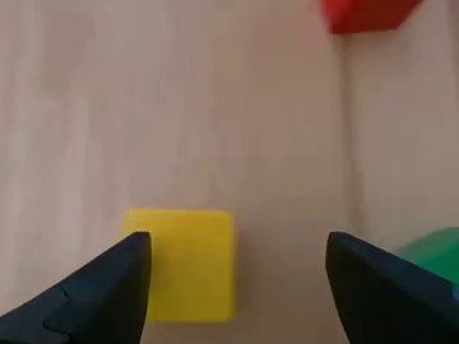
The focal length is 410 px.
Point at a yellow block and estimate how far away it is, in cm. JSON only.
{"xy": [190, 233], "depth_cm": 11.1}
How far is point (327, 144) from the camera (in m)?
0.150
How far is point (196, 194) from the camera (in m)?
0.144
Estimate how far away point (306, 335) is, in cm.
13.6
